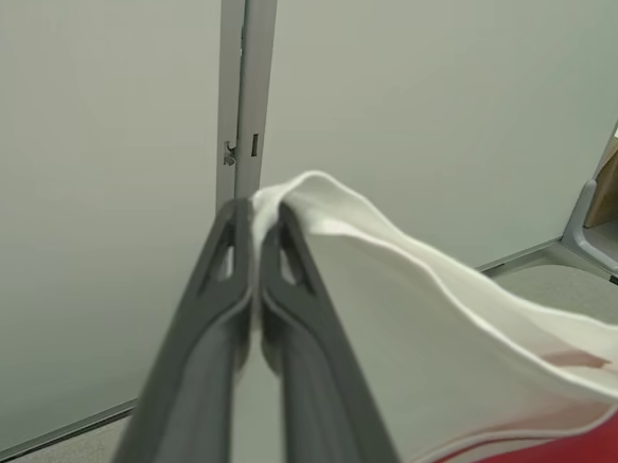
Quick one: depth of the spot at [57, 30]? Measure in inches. 15.6 in
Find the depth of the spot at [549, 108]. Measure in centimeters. 87.6 cm
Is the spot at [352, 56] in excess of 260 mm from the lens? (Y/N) Y
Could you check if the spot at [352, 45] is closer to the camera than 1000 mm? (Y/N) Y
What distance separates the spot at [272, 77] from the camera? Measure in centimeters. 54.9 cm
